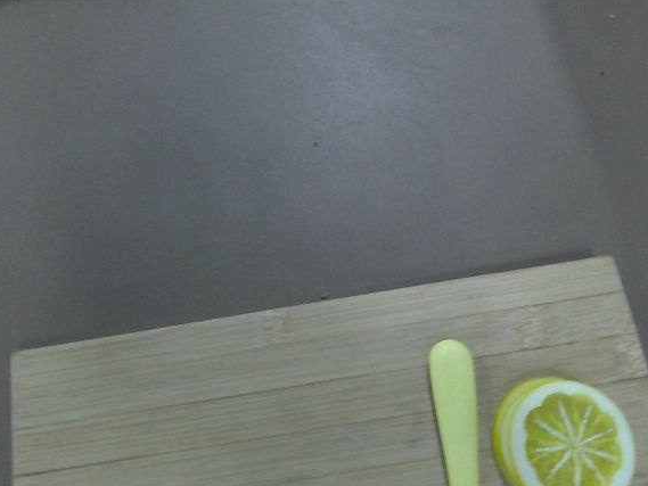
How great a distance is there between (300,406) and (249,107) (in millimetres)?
184

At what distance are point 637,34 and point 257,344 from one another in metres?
0.306

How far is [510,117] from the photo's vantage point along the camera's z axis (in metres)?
0.325

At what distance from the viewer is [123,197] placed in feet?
1.051

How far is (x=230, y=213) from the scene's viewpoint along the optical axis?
31.5 cm

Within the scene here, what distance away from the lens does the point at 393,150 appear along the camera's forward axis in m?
0.322

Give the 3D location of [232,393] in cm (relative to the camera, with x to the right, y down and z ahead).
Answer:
(-4.7, 7.8, 27.3)

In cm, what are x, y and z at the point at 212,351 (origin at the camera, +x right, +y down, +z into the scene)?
(-5.9, 5.8, 27.9)

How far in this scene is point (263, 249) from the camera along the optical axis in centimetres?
30.8

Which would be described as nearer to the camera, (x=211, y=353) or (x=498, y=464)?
(x=498, y=464)

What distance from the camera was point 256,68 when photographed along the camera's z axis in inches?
13.39

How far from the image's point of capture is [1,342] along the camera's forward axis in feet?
0.977

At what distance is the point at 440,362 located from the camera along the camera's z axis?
264 millimetres

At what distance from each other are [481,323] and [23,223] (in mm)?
272

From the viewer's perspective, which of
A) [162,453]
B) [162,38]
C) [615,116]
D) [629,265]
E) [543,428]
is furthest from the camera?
[162,38]

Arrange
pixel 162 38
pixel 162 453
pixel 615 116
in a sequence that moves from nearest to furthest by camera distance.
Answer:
pixel 162 453
pixel 615 116
pixel 162 38

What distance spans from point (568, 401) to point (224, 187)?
0.718 feet

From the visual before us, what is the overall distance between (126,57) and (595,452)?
1.151 ft

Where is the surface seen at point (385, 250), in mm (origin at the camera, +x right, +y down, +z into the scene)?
(36, 5, 305)

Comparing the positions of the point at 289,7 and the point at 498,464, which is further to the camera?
the point at 289,7

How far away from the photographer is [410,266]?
0.991 ft

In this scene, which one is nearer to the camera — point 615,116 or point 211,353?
point 211,353

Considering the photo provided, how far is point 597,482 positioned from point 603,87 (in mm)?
230
